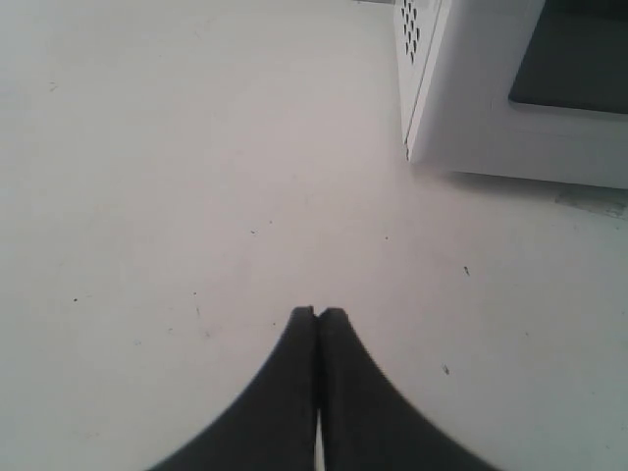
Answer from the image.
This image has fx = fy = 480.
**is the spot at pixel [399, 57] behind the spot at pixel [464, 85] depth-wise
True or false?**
True.

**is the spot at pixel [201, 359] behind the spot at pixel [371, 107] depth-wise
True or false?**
False.

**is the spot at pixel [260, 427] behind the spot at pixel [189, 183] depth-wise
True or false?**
False.

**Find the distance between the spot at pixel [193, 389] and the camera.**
About 9.2 inches.

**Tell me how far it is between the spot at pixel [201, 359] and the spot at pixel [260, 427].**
About 7.5 inches.

